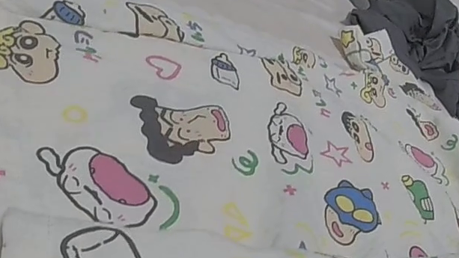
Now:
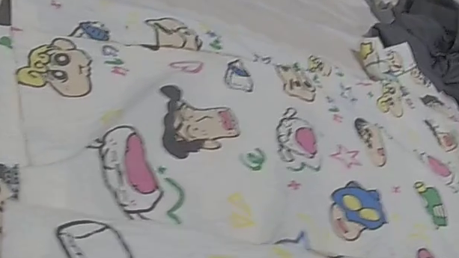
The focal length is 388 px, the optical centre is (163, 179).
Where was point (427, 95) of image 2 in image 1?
[407, 83]
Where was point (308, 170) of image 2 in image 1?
[302, 172]
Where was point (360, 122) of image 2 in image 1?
[347, 115]
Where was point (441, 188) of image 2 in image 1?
[426, 180]
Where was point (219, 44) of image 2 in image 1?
[202, 36]
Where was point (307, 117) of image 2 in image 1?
[296, 112]
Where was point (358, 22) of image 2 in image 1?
[335, 8]
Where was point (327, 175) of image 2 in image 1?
[319, 175]
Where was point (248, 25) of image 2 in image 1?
[229, 14]
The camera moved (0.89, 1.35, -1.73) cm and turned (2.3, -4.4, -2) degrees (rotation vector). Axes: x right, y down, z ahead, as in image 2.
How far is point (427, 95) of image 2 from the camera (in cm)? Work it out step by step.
Same point in image 1: (407, 83)
Lens distortion: too large to triangulate
Depth by eye ≈ 44.7 cm
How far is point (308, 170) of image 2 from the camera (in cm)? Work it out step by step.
Same point in image 1: (302, 172)
Lens distortion: too large to triangulate
Depth by eye ≈ 23.6 cm
